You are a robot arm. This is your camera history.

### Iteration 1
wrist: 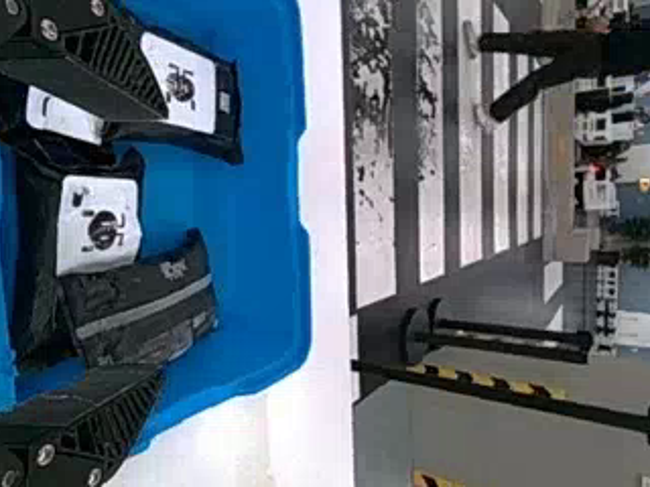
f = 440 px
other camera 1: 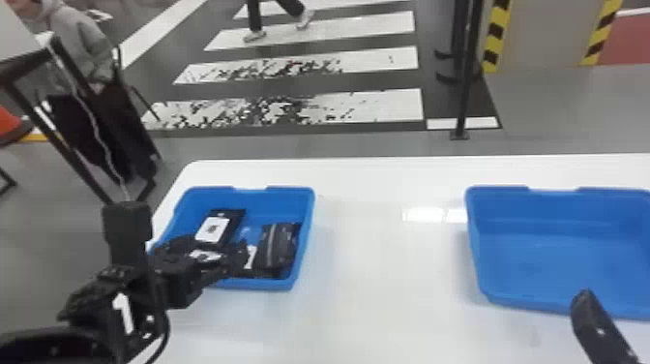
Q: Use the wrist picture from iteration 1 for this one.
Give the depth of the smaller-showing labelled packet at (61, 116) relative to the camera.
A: 0.251 meters

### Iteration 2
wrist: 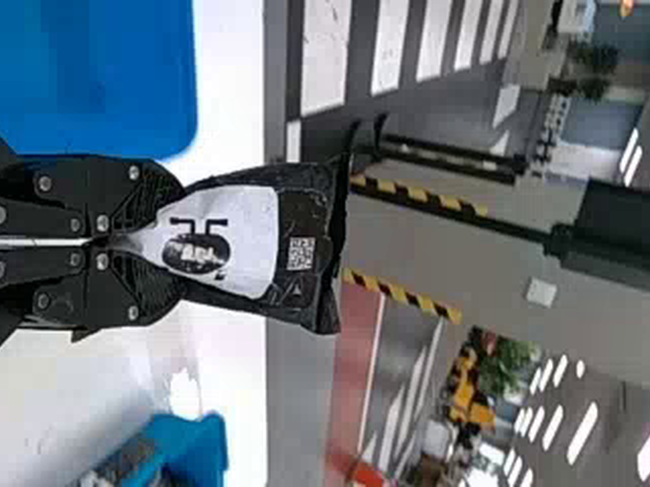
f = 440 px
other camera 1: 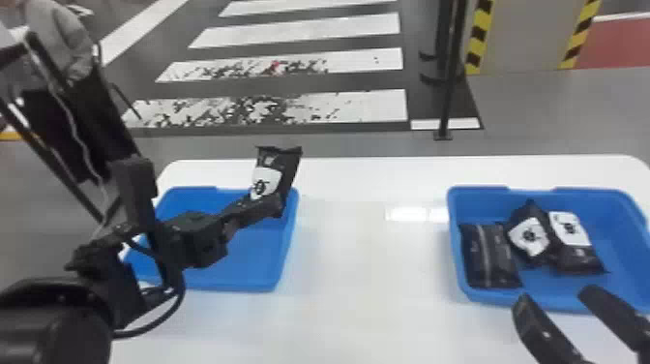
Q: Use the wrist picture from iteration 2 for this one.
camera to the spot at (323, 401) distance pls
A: 3.375 meters
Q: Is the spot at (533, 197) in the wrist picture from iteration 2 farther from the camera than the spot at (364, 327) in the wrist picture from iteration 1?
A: Yes
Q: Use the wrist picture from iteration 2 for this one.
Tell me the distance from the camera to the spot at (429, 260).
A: 2.566 meters
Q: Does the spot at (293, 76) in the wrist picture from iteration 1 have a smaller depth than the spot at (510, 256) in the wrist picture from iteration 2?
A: Yes
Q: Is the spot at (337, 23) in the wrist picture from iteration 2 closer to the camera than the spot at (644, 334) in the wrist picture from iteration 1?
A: Yes
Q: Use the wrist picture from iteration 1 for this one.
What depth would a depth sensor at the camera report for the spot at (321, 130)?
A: 0.517 meters
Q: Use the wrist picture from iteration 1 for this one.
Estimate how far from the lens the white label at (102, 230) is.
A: 0.268 meters
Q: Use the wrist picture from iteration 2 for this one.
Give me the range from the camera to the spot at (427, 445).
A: 9.322 meters
